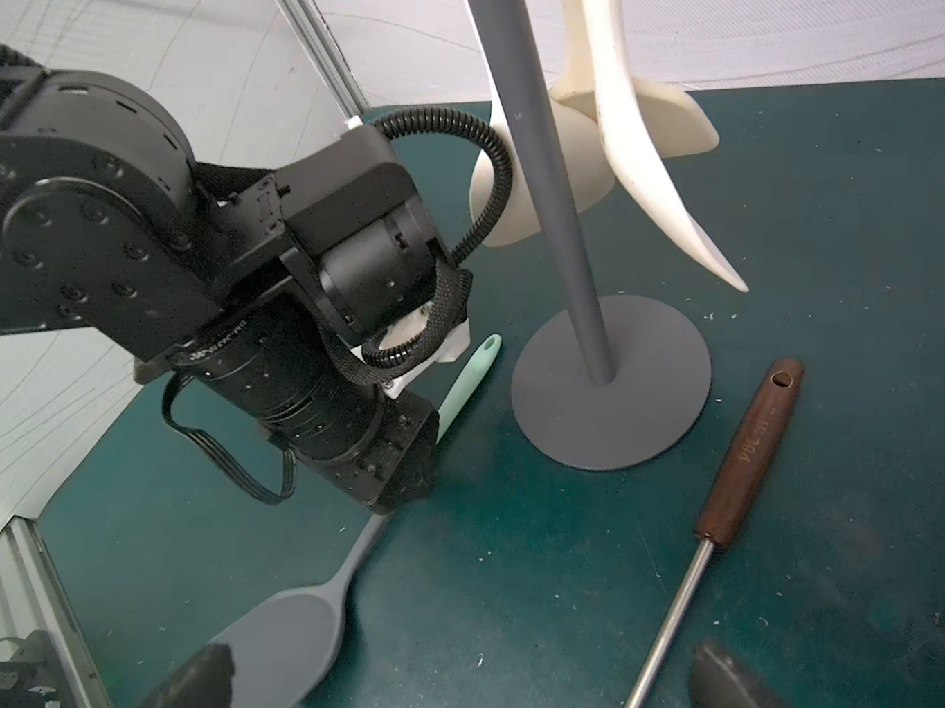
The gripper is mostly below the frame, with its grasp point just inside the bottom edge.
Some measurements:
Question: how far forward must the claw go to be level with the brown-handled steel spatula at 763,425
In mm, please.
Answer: Around 176 mm forward.

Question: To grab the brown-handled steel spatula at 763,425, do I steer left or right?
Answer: I'm going with right.

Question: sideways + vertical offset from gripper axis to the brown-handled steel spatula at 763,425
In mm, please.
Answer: It's 177 mm right and 43 mm down in the gripper's frame.

